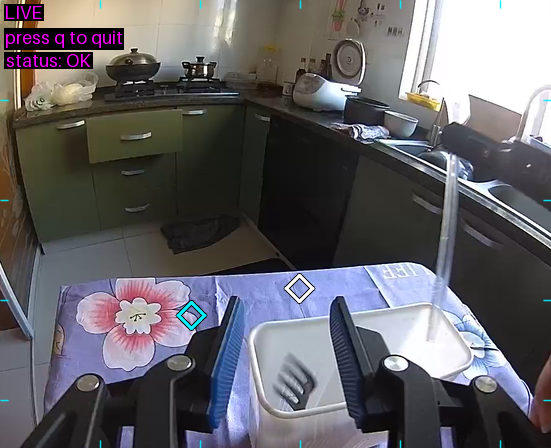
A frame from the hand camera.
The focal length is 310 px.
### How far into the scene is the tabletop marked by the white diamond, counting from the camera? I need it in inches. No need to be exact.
17

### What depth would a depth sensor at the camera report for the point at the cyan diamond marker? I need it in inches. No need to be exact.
15

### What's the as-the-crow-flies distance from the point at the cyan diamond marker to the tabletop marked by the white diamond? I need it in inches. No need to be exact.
6

